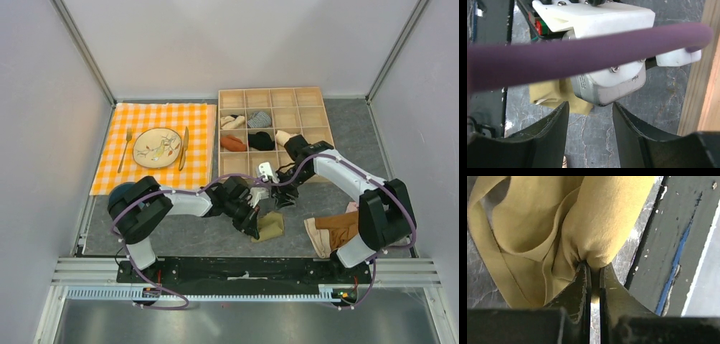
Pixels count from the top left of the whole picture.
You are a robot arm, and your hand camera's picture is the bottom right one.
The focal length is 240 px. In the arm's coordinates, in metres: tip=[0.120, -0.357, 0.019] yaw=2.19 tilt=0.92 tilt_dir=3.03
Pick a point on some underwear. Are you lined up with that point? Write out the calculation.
Underwear: at (550, 182)
Spot straight below the gripper: (578, 262)
Error right in the image ≈ -0.023 m
Error up in the image ≈ 0.052 m
Image right, in the arm's axes = (cos(yaw), sin(yaw)) = (cos(2.19), sin(2.19)) = (-0.580, 0.814)
Image up, in the arm's axes = (-sin(yaw), cos(yaw)) = (-0.814, -0.580)
Move = error right · image right + error up · image up = -0.023 · (-0.580, 0.814) + 0.052 · (-0.814, -0.580) = (-0.029, -0.049) m
Target = tip + move = (0.120, -0.357) + (-0.029, -0.049) = (0.091, -0.406) m
Length of the move = √((-0.029)² + (-0.049)²) = 0.057 m
Lined up (within 0.02 m)? 0.057 ≥ 0.02, so no
